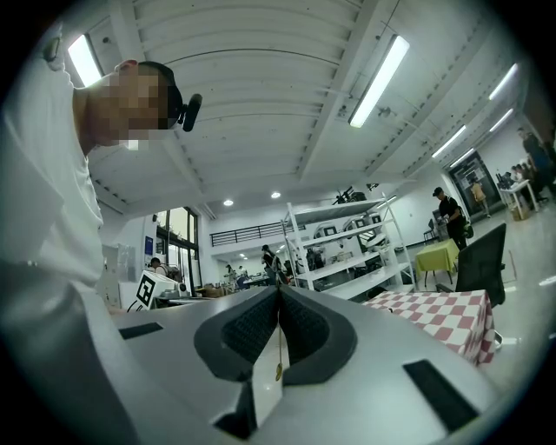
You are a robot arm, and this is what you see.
- the surface at (179, 195) distance from viewpoint: 7.1 feet
- the surface at (207, 140) distance from viewpoint: 4.8 feet
- the surface at (254, 215) distance from viewpoint: 24.2 feet
- the surface at (258, 217) distance from viewpoint: 24.2 feet
- the surface at (382, 149) distance from viewpoint: 7.5 feet
- the surface at (227, 254) distance from viewpoint: 21.9 feet
- the surface at (181, 253) depth from viewpoint: 15.3 feet
